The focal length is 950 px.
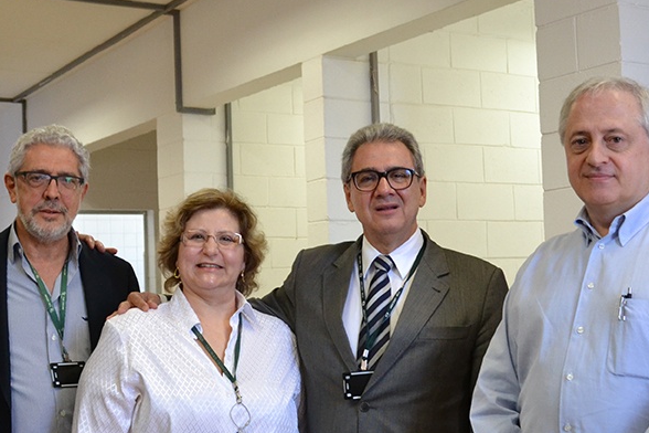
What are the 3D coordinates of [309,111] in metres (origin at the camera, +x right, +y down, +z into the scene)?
(-0.08, -0.55, 5.04)

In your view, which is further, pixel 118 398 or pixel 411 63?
pixel 411 63

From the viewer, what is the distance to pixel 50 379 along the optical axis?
233 centimetres

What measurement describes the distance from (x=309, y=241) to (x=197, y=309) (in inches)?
111

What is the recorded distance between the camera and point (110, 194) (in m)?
9.11

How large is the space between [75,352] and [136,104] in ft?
15.3

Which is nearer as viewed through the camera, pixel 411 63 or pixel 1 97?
pixel 411 63

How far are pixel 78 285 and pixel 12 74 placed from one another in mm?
6034

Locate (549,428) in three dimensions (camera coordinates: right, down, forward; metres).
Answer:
(0.44, 0.42, 1.88)

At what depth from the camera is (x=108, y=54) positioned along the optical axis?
7.28 meters

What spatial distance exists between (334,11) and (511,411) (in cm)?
320

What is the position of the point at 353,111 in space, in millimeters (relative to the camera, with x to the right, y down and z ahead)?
(151, -549, 5019)

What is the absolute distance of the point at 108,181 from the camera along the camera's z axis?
9.12m

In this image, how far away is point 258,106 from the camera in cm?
668

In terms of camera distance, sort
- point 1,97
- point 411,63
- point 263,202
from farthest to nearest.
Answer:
point 1,97 > point 263,202 > point 411,63

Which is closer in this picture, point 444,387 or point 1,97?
point 444,387

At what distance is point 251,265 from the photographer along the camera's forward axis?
2.40m

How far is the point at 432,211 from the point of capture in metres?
5.38

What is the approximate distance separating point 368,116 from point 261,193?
1.70 meters

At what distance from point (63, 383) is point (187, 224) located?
0.51 metres

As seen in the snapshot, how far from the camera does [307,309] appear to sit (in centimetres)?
236

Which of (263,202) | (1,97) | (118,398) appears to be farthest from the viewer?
(1,97)

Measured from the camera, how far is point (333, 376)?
2.22 meters
